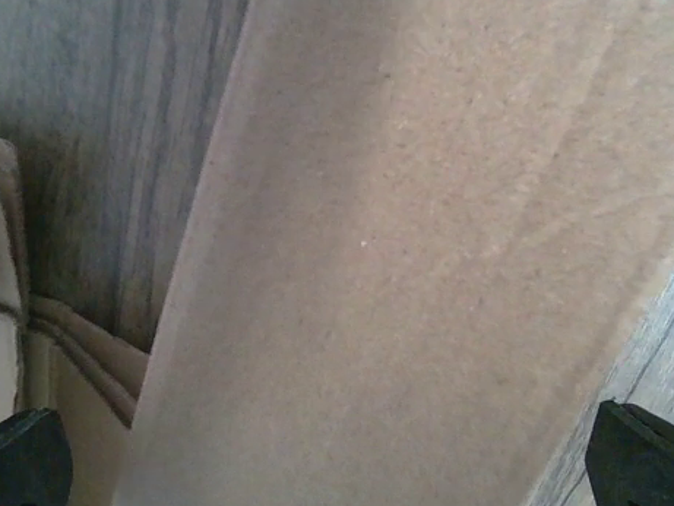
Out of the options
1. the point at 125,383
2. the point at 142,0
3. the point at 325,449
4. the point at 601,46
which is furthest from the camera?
the point at 125,383

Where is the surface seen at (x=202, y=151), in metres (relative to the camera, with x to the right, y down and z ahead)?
(-0.040, -0.030, 0.169)

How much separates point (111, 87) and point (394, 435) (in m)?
0.143

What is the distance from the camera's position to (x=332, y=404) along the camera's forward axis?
7.3 cm

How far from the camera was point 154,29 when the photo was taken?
0.160 meters

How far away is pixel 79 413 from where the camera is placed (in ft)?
0.614

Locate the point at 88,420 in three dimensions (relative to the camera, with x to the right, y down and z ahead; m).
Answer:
(-0.079, 0.053, 0.182)

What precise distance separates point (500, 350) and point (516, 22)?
1.36 inches

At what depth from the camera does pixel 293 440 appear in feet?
0.252

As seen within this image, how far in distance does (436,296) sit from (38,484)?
0.067 m

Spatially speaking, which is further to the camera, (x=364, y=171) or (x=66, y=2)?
(x=66, y=2)

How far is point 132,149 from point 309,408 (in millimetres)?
128

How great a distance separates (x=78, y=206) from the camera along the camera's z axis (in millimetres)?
186

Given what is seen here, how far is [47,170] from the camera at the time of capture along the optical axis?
184 millimetres

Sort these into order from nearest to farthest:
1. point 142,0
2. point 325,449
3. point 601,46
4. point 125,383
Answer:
point 601,46 < point 325,449 < point 142,0 < point 125,383

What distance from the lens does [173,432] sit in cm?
8.3

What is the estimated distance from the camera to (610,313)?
6.1 centimetres

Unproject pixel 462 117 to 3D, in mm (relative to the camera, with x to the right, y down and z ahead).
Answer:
(13, -14, 58)

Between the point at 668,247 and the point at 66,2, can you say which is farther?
the point at 66,2

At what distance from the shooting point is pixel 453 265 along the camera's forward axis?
6.3 cm

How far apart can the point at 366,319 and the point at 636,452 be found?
0.046m

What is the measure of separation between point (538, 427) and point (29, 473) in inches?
2.81

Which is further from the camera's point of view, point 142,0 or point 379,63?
point 142,0
